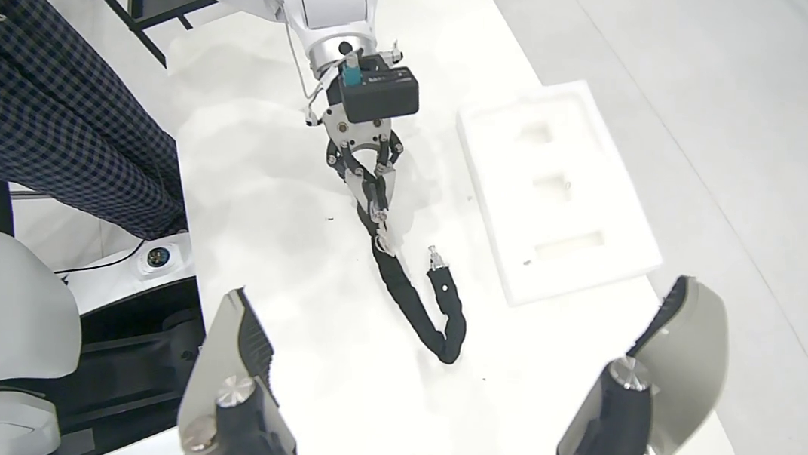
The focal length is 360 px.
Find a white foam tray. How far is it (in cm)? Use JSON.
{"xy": [564, 217], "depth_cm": 49.4}
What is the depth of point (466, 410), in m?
0.46
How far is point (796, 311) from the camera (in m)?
1.06
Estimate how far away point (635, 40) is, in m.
1.38
